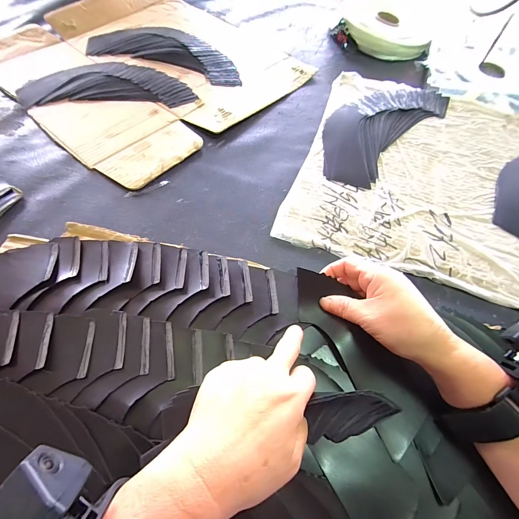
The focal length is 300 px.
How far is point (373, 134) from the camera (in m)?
0.425
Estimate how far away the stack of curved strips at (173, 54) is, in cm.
52.9
